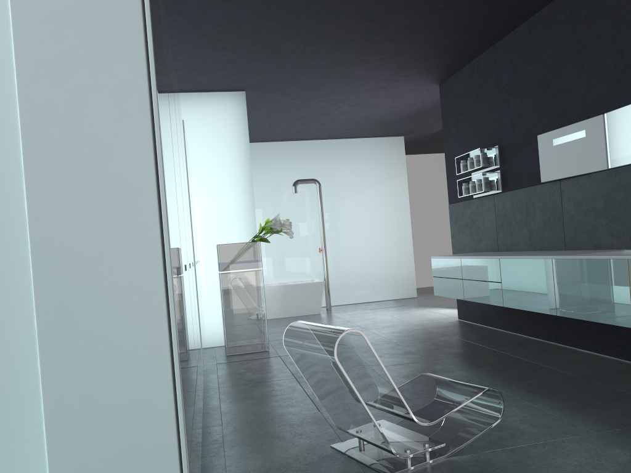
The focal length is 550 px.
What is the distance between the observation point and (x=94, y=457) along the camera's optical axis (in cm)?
162

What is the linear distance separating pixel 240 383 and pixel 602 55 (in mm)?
4832

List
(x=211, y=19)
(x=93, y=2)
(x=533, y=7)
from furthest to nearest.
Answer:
(x=533, y=7) → (x=211, y=19) → (x=93, y=2)

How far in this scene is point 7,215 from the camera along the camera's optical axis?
1.44 metres

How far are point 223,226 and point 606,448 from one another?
5.94 metres

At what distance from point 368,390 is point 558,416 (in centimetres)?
149

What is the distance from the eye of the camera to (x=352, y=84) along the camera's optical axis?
8332mm

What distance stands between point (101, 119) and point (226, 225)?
21.3 feet

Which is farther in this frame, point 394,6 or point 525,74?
point 525,74

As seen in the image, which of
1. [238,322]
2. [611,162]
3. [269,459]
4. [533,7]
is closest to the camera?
[269,459]

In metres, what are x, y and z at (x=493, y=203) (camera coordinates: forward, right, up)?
(7.40, 2.42, 0.61)

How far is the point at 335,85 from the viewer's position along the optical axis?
8352 millimetres

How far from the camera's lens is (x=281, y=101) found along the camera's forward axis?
9001 mm

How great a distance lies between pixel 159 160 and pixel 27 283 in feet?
1.70

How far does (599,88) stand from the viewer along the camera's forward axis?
5334mm

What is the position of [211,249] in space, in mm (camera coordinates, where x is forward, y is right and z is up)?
(8057, -1540, -11)

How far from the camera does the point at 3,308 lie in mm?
1358

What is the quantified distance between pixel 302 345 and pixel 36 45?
2.18 metres

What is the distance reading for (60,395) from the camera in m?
1.61

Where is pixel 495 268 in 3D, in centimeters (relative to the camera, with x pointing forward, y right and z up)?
(609, 200, -23)

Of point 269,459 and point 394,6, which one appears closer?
point 269,459

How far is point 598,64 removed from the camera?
209 inches

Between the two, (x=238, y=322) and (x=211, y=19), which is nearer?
(x=211, y=19)
